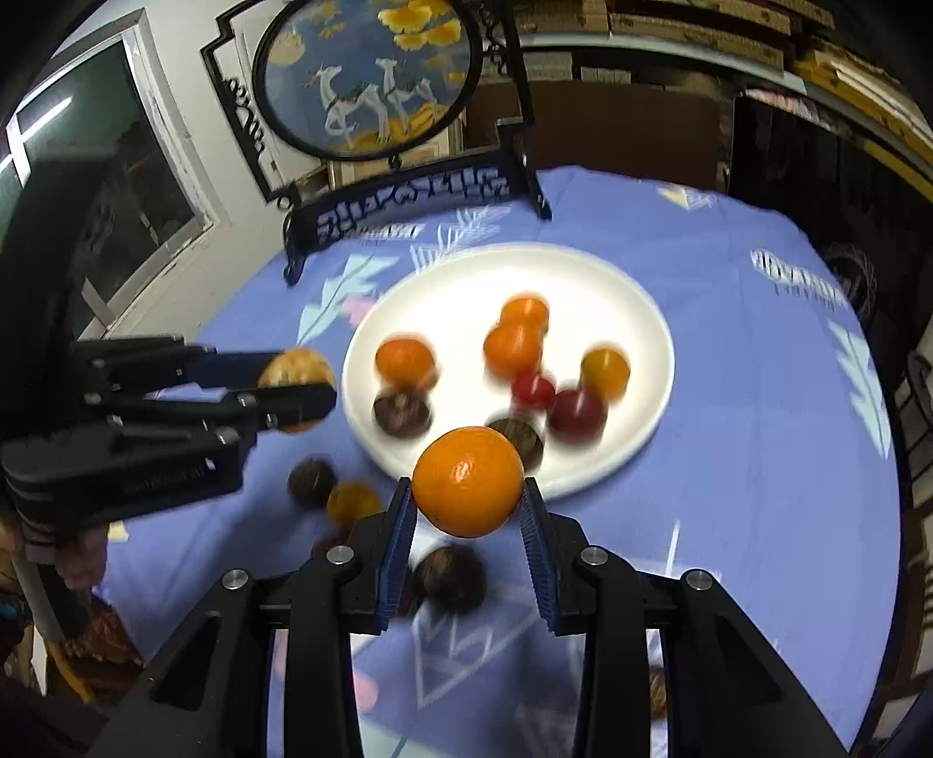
proximity winner the orange fruit at (467, 474) vs the dark chestnut at (403, 414): the orange fruit
the black framed ornament stand at (497, 172) → the orange fruit at (467, 474) length: 48.9 cm
estimated width of the dark chestnut at (403, 414): 4.0 cm
